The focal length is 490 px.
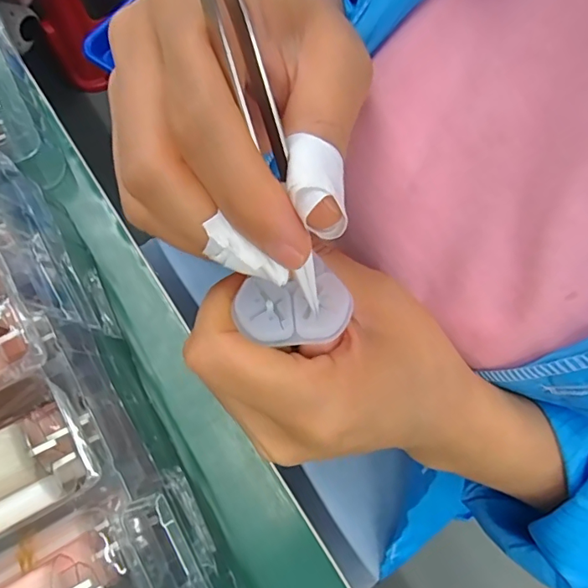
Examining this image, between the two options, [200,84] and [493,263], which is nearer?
[200,84]

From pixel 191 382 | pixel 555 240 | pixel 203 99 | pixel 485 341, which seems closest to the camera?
pixel 203 99

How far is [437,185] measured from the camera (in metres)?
0.193

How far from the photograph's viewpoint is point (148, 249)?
47.5cm

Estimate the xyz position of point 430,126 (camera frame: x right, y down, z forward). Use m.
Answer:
(0.052, -0.064, 0.188)

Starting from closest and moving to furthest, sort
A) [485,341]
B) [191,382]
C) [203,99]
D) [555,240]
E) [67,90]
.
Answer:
[203,99] → [555,240] → [485,341] → [191,382] → [67,90]

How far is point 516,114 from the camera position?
0.169 m

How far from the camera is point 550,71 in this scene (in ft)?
0.523

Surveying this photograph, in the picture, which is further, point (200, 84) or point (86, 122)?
point (86, 122)

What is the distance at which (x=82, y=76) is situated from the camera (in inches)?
45.37

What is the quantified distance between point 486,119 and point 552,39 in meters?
0.030

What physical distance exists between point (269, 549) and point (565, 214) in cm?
20.9

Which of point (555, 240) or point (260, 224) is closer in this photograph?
point (260, 224)

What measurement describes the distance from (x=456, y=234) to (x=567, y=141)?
5.0 centimetres

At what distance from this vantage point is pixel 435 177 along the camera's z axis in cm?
19.3

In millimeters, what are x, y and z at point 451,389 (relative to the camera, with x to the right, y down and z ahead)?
(58, 35, 179)

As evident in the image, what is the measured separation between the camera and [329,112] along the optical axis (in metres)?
0.135

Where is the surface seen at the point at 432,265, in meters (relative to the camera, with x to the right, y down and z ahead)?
(0.058, -0.012, 0.204)

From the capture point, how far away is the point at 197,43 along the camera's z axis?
117 mm

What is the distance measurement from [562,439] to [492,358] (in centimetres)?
4.5

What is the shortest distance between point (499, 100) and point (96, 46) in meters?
0.668

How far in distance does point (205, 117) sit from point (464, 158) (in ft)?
0.364

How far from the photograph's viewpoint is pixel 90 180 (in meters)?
0.303
